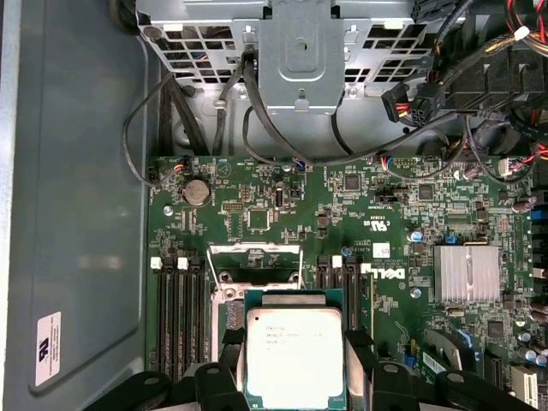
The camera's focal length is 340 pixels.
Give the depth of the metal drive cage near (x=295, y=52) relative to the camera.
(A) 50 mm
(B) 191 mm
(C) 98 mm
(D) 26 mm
(B) 191 mm
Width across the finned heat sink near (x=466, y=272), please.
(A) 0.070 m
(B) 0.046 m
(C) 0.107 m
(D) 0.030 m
(B) 0.046 m
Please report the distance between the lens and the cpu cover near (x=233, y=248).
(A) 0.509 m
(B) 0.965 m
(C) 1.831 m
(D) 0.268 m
(D) 0.268 m
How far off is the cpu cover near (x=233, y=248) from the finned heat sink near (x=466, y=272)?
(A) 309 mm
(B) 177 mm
(B) 177 mm
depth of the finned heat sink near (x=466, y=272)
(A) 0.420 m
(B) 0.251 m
(B) 0.251 m
